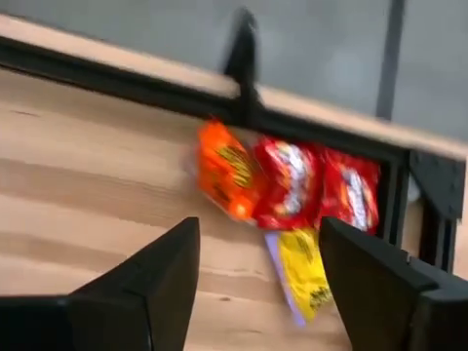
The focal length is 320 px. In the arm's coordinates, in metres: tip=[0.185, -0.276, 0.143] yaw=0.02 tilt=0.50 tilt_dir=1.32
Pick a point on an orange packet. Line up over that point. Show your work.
Orange packet: pixel (229, 180)
Going straight down, the gripper lands at: (218, 219)
Gap right in the picture ≈ 0.007 m
Gap up in the picture ≈ 0.031 m
Picture right, in the arm's axes = (cos(yaw), sin(yaw)) = (cos(0.02), sin(0.02)) = (1.000, 0.020)
Picture up, in the arm's axes = (-sin(yaw), cos(yaw)) = (-0.020, 1.000)
Move = gap right × picture right + gap up × picture up = 0.007 × (1.000, 0.020) + 0.031 × (-0.020, 1.000) = (0.006, 0.031) m
Goal = tip + move = (0.185, -0.276) + (0.006, 0.031) = (0.191, -0.245) m
Length of the move = √(0.006² + 0.031²) = 0.032 m
Lined up before the move (within 0.02 m)? 0.032 ≥ 0.02, so no
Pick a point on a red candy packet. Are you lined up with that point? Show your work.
Red candy packet: pixel (352, 172)
Going straight down, the gripper lands at: (218, 219)
Gap right in the picture ≈ 0.115 m
Gap up in the picture ≈ 0.042 m
Picture right, in the arm's axes = (cos(yaw), sin(yaw)) = (cos(0.02), sin(0.02)) = (1.000, 0.020)
Picture up, in the arm's axes = (-sin(yaw), cos(yaw)) = (-0.020, 1.000)
Move = gap right × picture right + gap up × picture up = 0.115 × (1.000, 0.020) + 0.042 × (-0.020, 1.000) = (0.114, 0.044) m
Goal = tip + move = (0.185, -0.276) + (0.114, 0.044) = (0.299, -0.232) m
Length of the move = √(0.114² + 0.044²) = 0.122 m
Lined up (within 0.02 m)? 0.122 ≥ 0.02, so no
